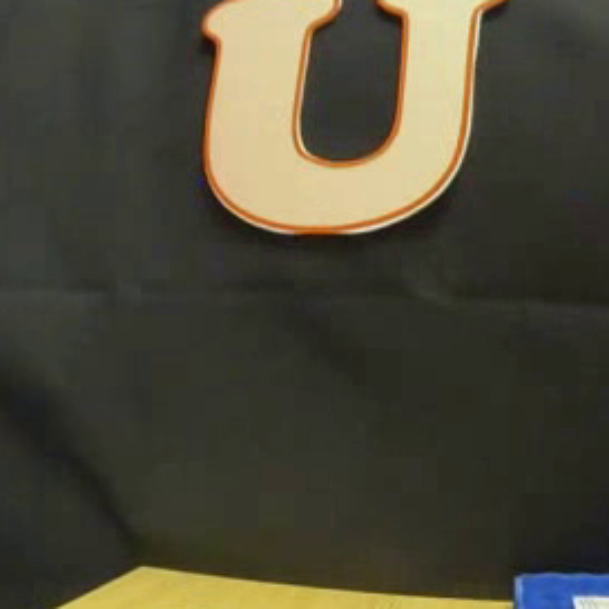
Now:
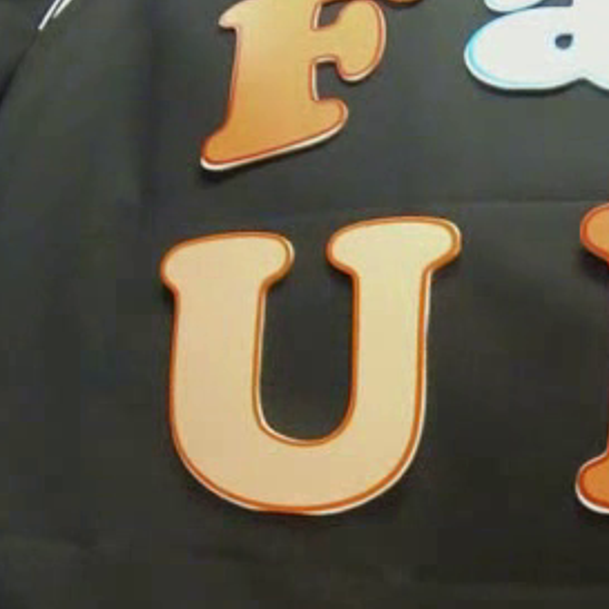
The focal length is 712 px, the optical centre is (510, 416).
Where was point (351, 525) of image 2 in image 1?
[387, 245]
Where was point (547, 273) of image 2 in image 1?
[594, 20]
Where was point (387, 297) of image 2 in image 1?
[436, 33]
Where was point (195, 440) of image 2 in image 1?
[228, 171]
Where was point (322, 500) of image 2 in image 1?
[359, 218]
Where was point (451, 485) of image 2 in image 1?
[491, 205]
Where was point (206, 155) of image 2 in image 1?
out of view
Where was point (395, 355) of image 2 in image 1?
[443, 82]
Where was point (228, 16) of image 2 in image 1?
out of view
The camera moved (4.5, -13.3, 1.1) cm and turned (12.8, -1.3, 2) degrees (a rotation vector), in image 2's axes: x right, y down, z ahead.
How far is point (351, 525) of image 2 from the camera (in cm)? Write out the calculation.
Same point in image 1: (387, 245)
Lens distortion: too large to triangulate
Depth by eye ≈ 63.0 cm
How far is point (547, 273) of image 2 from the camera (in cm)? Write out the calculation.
Same point in image 1: (594, 20)
Lens distortion: too large to triangulate
Depth by eye ≈ 63.0 cm
